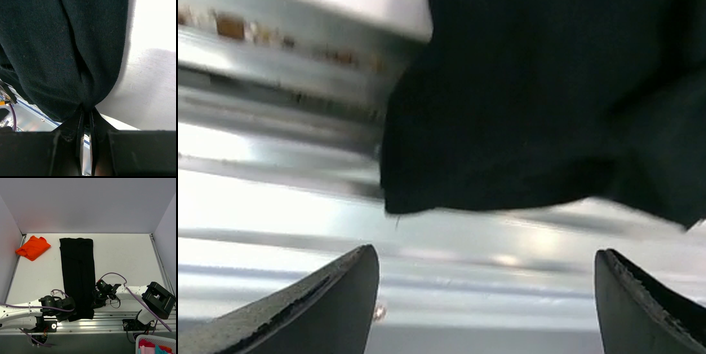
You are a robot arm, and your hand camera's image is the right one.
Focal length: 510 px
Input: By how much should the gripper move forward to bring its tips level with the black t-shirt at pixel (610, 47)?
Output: 60 mm.
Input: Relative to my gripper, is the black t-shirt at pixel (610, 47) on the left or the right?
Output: That's right.
